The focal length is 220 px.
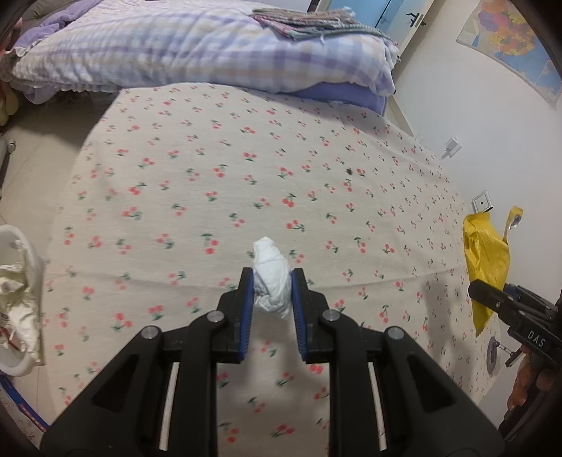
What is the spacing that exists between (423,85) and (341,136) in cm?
161.3

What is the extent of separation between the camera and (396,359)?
0.157ft

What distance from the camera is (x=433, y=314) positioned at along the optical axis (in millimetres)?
199

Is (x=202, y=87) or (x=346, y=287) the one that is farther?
(x=202, y=87)

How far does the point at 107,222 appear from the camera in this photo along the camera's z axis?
15.3 centimetres

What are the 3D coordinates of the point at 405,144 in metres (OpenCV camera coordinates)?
(0.265, -0.153, 0.355)

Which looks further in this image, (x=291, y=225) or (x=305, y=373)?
(x=291, y=225)

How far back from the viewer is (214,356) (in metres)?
0.057

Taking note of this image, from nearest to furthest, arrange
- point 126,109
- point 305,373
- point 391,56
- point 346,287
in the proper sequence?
point 305,373 < point 346,287 < point 126,109 < point 391,56

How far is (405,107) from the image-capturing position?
1311 millimetres

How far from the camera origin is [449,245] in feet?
0.906

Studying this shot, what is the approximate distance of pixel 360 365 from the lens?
1.90 inches

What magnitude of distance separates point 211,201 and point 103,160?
0.146m

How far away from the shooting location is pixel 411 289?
20.5cm

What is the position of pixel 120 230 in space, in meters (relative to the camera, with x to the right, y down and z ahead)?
(-0.130, 0.008, 0.152)

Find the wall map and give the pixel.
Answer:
(513, 42)

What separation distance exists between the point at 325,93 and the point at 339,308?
0.343 m
